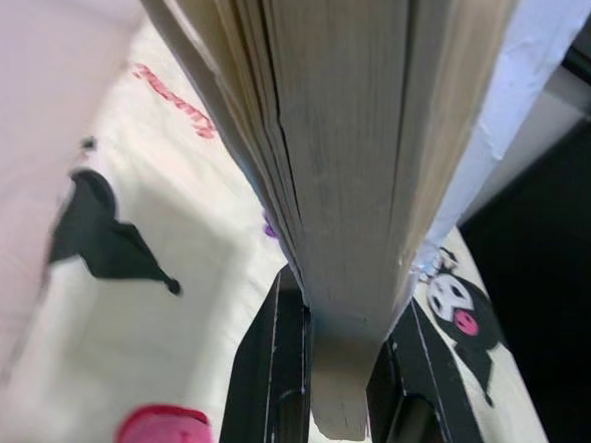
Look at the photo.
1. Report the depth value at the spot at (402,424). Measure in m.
0.070 m.
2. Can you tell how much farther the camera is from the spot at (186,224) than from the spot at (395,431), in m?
0.352 m.
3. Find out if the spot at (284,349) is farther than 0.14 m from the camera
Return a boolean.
False
